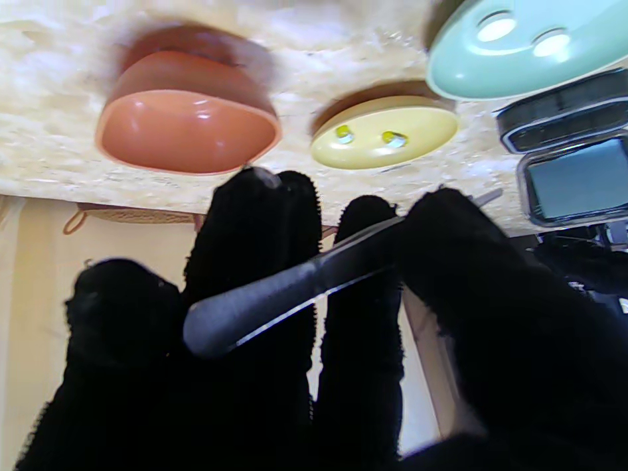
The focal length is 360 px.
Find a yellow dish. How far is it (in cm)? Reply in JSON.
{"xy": [392, 128], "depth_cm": 27.1}
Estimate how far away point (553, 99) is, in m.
0.23
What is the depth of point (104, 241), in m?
0.45
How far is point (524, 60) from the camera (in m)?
0.19
